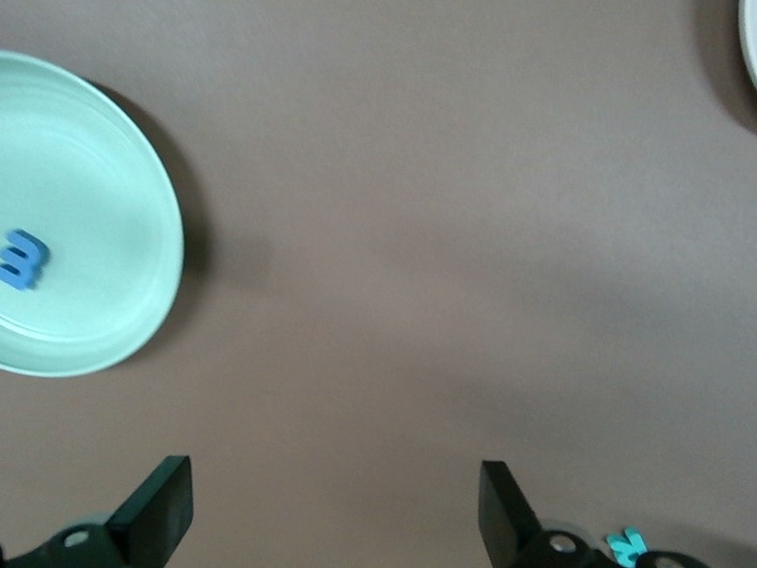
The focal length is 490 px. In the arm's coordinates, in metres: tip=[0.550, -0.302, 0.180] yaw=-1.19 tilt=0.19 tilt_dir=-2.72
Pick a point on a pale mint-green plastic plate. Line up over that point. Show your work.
Pale mint-green plastic plate: at (150, 244)
Spot straight below the gripper: (349, 315)
Gap right in the picture ≈ -0.128 m
Gap up in the picture ≈ 0.055 m
Picture right, in the arm's axes = (cos(yaw), sin(yaw)) = (cos(-1.19), sin(-1.19)) = (0.372, -0.928)
Picture up, in the arm's axes = (-sin(yaw), cos(yaw)) = (0.928, 0.372)
Move = gap right * picture right + gap up * picture up = -0.128 * (0.372, -0.928) + 0.055 * (0.928, 0.372) = (0.003, 0.139) m
Goal = tip + move = (0.550, -0.302) + (0.003, 0.139) = (0.553, -0.163) m
Length of the move = sqrt(0.003^2 + 0.139^2) = 0.139 m
Lined up to begin with (within 0.02 m)? 0.139 >= 0.02, so no
